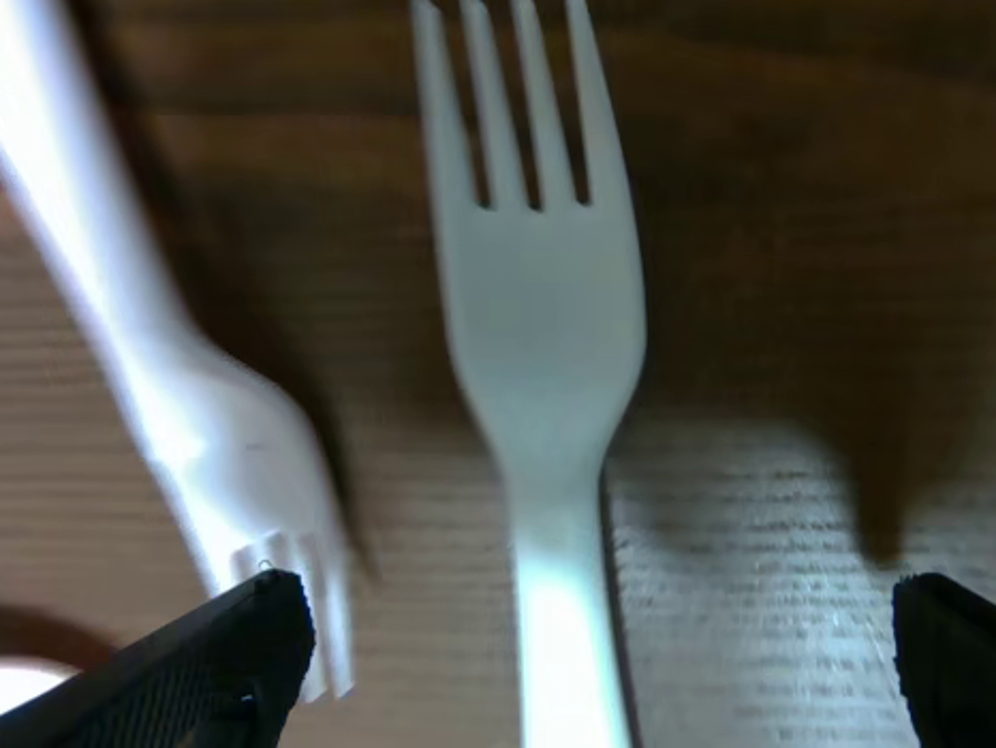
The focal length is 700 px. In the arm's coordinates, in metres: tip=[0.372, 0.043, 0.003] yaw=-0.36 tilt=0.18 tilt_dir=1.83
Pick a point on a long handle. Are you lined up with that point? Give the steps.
Long handle: at (571, 676)
Where the gripper would land: (592, 575)
Error right in the image ≈ -0.004 m
Error up in the image ≈ -0.018 m
Image right, in the arm's axes = (cos(yaw), sin(yaw)) = (cos(-0.36), sin(-0.36)) = (0.936, -0.352)
Image up, in the arm's axes = (-sin(yaw), cos(yaw)) = (0.352, 0.936)
Move = error right × image right + error up × image up = -0.004 × (0.936, -0.352) + (-0.018) × (0.352, 0.936) = (-0.010, -0.015) m
New position = tip + move = (0.372, 0.043) + (-0.010, -0.015) = (0.362, 0.028) m
Length of the move = √((-0.010)² + (-0.015)²) = 0.018 m
Lined up (within 0.02 m)? 0.018 < 0.02, so yes
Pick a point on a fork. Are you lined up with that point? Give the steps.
Fork: at (541, 285)
Where the gripper would land: (592, 575)
Error right in the image ≈ -0.008 m
Error up in the image ≈ 0.043 m
Image right, in the arm's axes = (cos(yaw), sin(yaw)) = (cos(-0.36), sin(-0.36)) = (0.936, -0.352)
Image up, in the arm's axes = (-sin(yaw), cos(yaw)) = (0.352, 0.936)
Move = error right × image right + error up × image up = -0.008 × (0.936, -0.352) + 0.043 × (0.352, 0.936) = (0.008, 0.043) m
New position = tip + move = (0.372, 0.043) + (0.008, 0.043) = (0.380, 0.086) m
Length of the move = √(0.008² + 0.043²) = 0.044 m
Lined up (within 0.02 m)? 0.044 ≥ 0.02, so no
